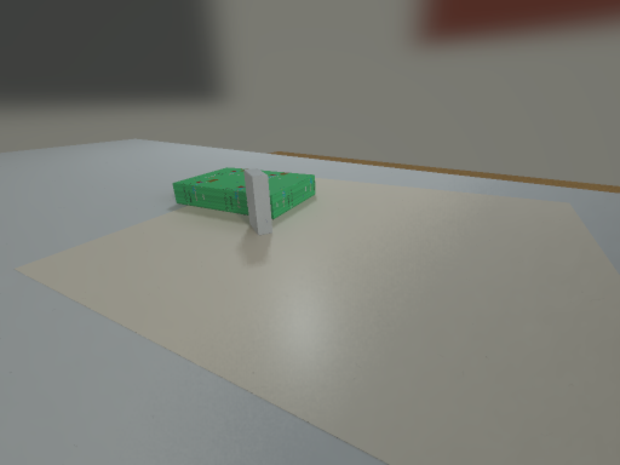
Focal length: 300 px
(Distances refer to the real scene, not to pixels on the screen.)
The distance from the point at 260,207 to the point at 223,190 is 9.2 cm.
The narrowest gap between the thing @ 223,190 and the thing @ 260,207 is 1.0 cm.
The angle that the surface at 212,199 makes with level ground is 90 degrees.
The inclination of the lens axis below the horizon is 23 degrees.
